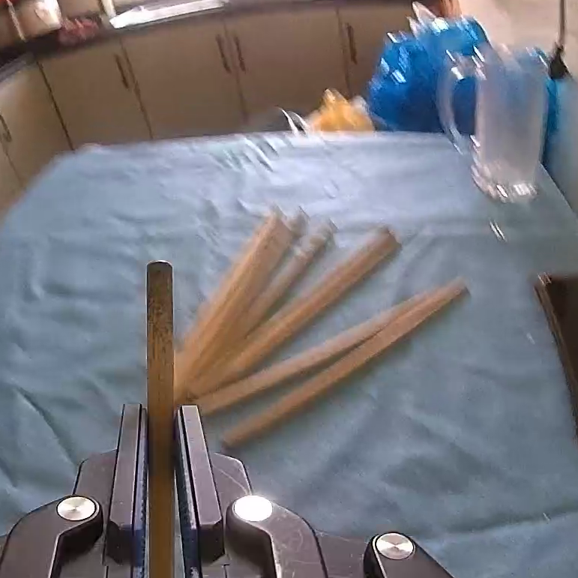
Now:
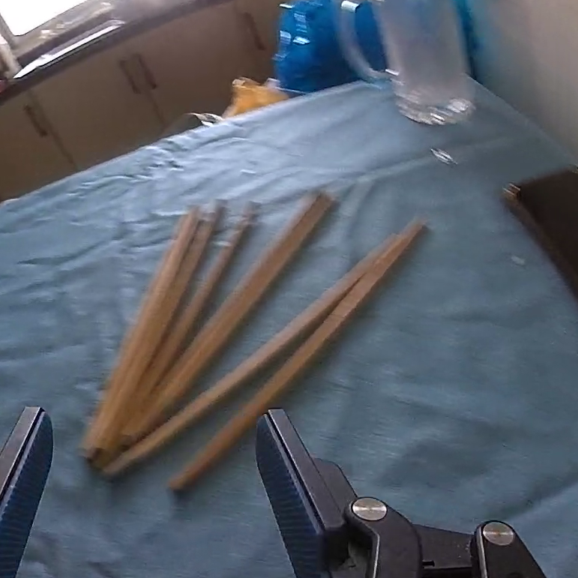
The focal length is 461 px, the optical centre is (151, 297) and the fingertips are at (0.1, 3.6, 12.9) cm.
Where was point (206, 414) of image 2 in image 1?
[261, 392]
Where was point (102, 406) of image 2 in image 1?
[173, 363]
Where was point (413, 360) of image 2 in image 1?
[428, 393]
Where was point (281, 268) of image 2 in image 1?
[345, 289]
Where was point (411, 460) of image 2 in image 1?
[409, 468]
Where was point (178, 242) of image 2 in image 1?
[259, 238]
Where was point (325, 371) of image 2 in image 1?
[362, 382]
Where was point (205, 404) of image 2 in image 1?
[262, 384]
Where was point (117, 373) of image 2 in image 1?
[189, 338]
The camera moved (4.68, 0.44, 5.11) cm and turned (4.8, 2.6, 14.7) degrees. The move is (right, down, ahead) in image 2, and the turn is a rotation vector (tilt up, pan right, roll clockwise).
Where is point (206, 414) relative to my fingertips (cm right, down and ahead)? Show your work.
Match in image 1: (261, 392)
Lens distortion: small
Without the rotation = (261, 392) rotated by (-4.8, -2.6, -14.7) degrees = (267, 402)
Shift in x = 267 - 206 = 61 px
Pixels from centre = 267 - 151 = 116 px
Depth = (focal length * move right - pixels from centre * move ahead) / shift = (461 * 4.68 - 116 * 5.11) / 61 = (2157.48 - 592.76) / 61 = 1564.72 / 61 = 25.7 cm
Right of the camera ≈ 3.1 cm
Down from the camera ≈ 6.7 cm
Offset = (right, down, depth) - fingertips = (3.1, 6.7, 25.7) - (0.1, 3.6, 12.9) = (3.0, 3.1, 12.8) cm
If I closed now, would that point be between the fingertips? no
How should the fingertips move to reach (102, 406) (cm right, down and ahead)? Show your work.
Match in image 1: (173, 363)
Lens distortion: small
Without the rotation = (173, 363) rotated by (-4.8, -2.6, -14.7) degrees = (174, 397)
Shift in x = 174 - 102 = 72 px
Pixels from centre = 174 - 151 = 23 px
Depth = (focal length * move right - pixels from centre * move ahead) / shift = (461 * 4.68 - 23 * 5.11) / 72 = (2157.48 - 117.53) / 72 = 2039.95 / 72 = 28.3 cm
Right of the camera = (x - centre x) * depth / focal length = (102 - 151) * 28.3 / 461 = -3.0 cm
Down from the camera = (y - centre y) * depth / focal length = (406 - 297) * 28.3 / 461 = 6.7 cm
Offset = (right, down, depth) - fingertips = (-3.0, 6.7, 28.3) - (0.1, 3.6, 12.9) = (-3.1, 3.1, 15.4) cm
If I closed now, would that point be between the fingertips? no
